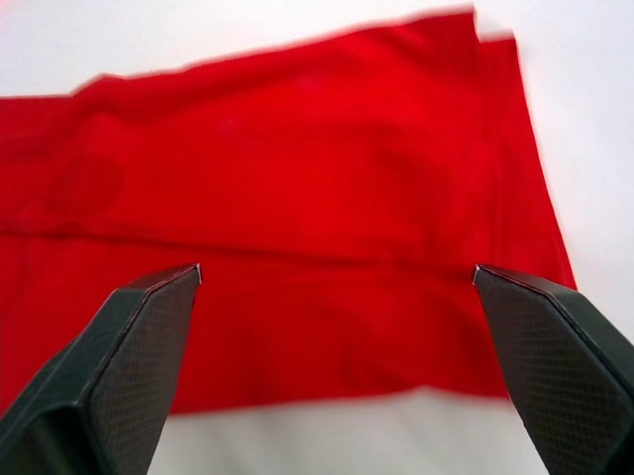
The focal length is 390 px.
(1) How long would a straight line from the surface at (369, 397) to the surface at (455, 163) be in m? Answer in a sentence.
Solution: A straight line from the surface at (369, 397) to the surface at (455, 163) would be 0.106 m long.
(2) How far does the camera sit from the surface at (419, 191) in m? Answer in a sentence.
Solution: As far as I can tell, the surface at (419, 191) is 0.173 m from the camera.
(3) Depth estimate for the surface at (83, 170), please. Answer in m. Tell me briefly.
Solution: The surface at (83, 170) sits 0.226 m from the camera.
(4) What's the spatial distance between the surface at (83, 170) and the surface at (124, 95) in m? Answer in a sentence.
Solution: The 3D distance between the surface at (83, 170) and the surface at (124, 95) comes to 0.051 m.
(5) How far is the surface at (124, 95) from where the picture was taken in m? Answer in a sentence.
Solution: In this image, the depth of the surface at (124, 95) is roughly 0.233 m.
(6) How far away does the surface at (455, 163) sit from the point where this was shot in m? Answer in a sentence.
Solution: The image puts the surface at (455, 163) at a depth of 0.175 m.
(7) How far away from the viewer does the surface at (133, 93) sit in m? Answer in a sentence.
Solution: Seen from the camera, the surface at (133, 93) lies at a depth of 0.232 m.
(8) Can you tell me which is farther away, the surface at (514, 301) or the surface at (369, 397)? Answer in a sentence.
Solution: In this photo, of the surface at (514, 301) and the surface at (369, 397), the more distant one is the surface at (369, 397).
